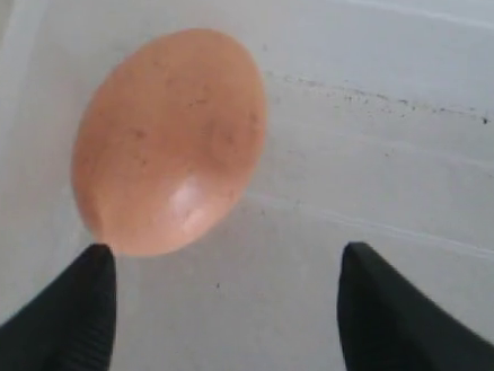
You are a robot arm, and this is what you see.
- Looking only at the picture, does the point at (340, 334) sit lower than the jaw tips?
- Yes.
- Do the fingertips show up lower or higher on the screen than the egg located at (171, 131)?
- In the shot, the fingertips appear lower than the egg located at (171, 131).
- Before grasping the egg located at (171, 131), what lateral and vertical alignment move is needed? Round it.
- Slide 1cm to the left and 3cm up.
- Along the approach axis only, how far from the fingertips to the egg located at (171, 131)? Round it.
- Around 1cm forward.
